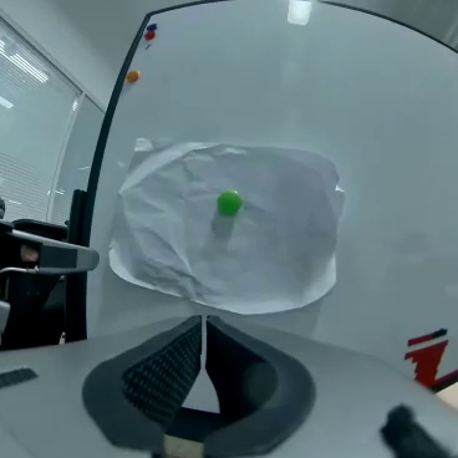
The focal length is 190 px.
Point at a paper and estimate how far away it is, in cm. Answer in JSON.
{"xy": [268, 259], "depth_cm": 21.1}
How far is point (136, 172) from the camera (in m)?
0.261
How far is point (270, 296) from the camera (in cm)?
20.2
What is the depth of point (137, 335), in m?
0.226
